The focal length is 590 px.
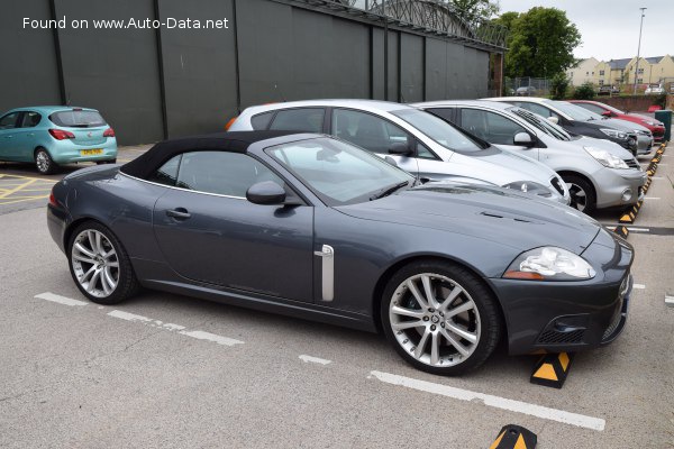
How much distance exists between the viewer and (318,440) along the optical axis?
9.26 ft

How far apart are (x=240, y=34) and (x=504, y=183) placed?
19.0 meters

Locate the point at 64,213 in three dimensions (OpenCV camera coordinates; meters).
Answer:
(-2.21, -0.09, 4.82)

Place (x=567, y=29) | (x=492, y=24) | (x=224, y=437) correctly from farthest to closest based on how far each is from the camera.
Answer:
(x=567, y=29), (x=492, y=24), (x=224, y=437)

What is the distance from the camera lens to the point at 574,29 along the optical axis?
3073 inches

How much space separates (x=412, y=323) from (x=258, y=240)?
114 cm

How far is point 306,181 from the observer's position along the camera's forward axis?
395 cm

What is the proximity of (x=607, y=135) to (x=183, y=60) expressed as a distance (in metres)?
14.5

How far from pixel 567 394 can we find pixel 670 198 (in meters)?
7.79

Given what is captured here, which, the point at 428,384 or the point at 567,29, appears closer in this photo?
the point at 428,384

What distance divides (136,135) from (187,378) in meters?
18.0

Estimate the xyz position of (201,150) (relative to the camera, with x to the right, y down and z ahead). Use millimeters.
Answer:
(-994, -540, 4367)

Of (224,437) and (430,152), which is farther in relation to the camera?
(430,152)

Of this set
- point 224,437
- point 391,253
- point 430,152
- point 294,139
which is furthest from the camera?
point 430,152

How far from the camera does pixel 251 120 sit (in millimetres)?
7086

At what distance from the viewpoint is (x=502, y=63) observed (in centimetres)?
5219

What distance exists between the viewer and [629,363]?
11.7 ft

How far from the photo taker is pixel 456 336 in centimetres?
337

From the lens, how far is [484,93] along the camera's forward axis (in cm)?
4781

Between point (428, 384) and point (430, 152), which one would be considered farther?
point (430, 152)

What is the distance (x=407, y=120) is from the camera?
638 cm

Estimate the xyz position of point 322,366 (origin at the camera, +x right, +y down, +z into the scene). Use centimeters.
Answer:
(-9, 86, 360)

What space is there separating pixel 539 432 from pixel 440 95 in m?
38.3
